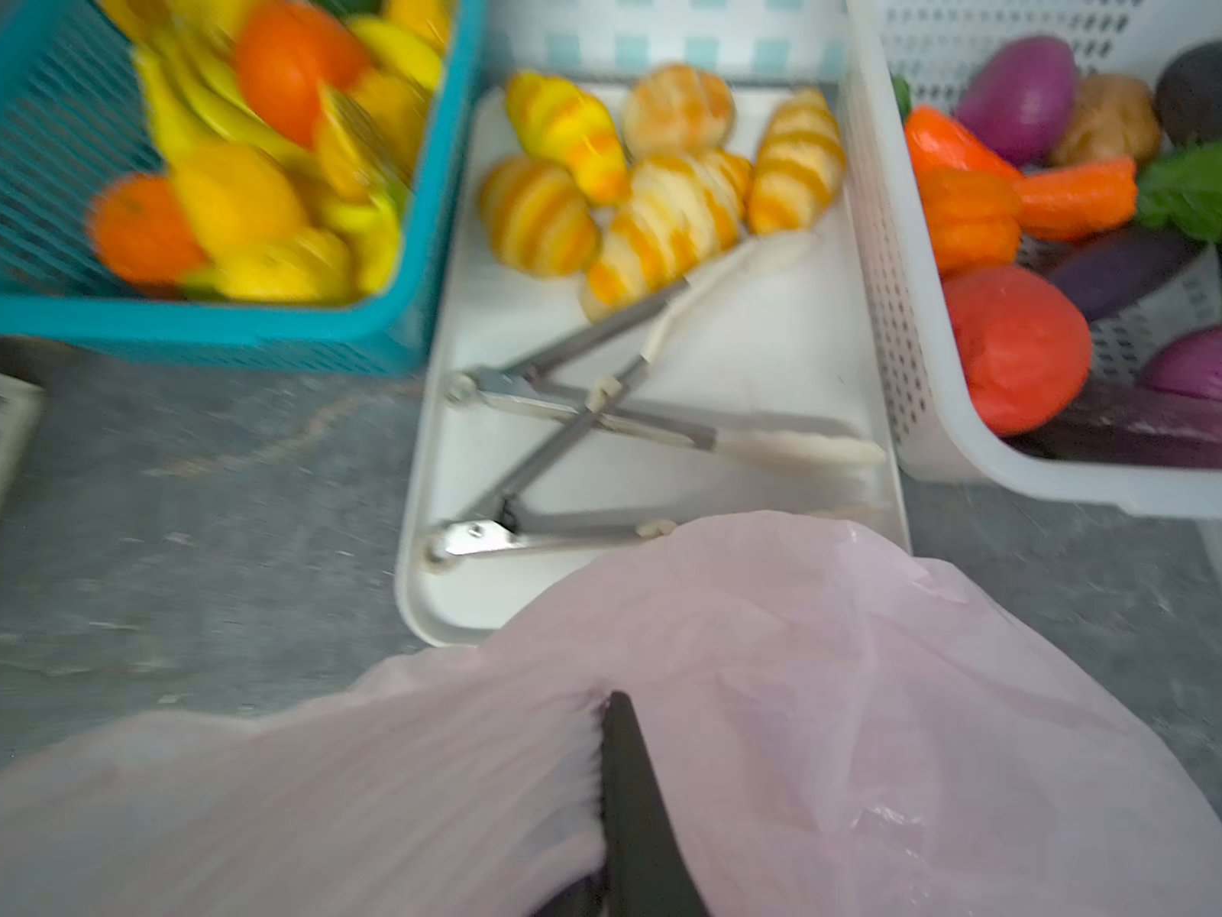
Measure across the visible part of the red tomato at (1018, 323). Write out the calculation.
Physical size ≈ 7.0 cm
Endpoints: (1004, 266), (1045, 422)
Size in pixels = √((1045 − 1004)² + (422 − 266)²) = 161 px
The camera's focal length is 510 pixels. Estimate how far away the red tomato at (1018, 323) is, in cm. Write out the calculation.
Distance from the camera = focal length × physical size ÷ size in pixels = 510 × 7.0 ÷ 161 = 22.2 cm
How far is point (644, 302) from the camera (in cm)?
31.5
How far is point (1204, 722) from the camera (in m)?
0.253
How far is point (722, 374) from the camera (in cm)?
31.7
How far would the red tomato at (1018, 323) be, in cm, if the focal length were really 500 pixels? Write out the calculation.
Distance from the camera = focal length × physical size ÷ size in pixels = 500 × 7.0 ÷ 161 = 21.7 cm
